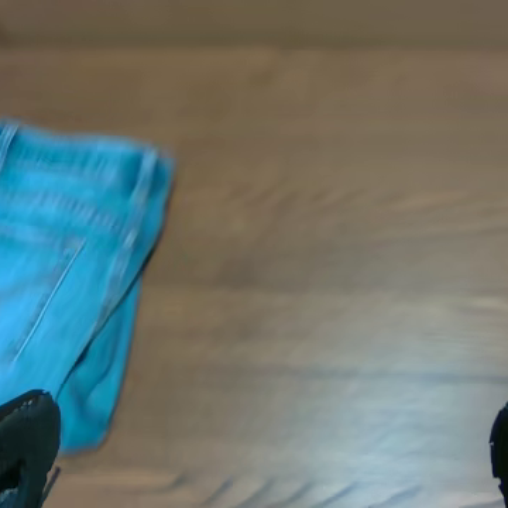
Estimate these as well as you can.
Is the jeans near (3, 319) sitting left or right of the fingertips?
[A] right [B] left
B

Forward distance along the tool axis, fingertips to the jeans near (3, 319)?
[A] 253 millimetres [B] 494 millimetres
A

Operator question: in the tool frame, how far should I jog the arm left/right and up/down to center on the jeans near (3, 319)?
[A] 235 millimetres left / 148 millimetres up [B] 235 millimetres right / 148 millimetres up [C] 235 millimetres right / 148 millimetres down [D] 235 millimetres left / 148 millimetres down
D

